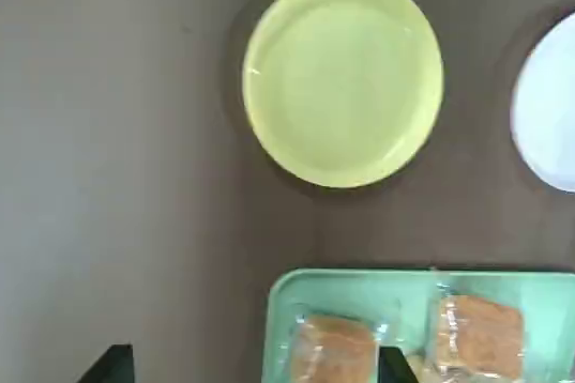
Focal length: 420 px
the yellow plate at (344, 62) lateral position vs fingertips: 6.3 centimeters right
the yellow plate along-axis distance ahead of gripper: 25.0 centimeters
Own-frame vertical end effector shift toward the yellow plate: Up
